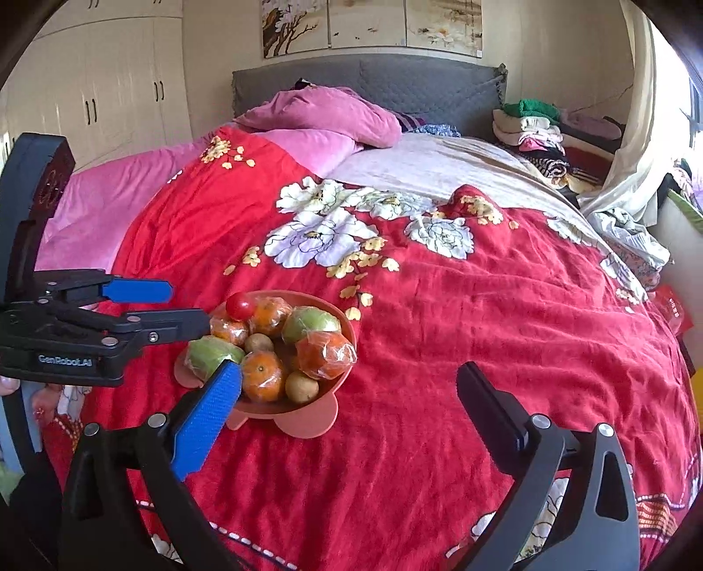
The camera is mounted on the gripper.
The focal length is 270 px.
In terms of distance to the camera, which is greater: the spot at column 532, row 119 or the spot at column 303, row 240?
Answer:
The spot at column 532, row 119.
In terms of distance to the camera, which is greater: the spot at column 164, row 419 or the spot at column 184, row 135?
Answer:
The spot at column 184, row 135.
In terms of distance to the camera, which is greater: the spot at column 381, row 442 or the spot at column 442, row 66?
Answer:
The spot at column 442, row 66.
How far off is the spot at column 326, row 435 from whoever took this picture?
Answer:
0.169 metres.
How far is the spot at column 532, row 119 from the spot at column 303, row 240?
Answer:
1.616 metres.
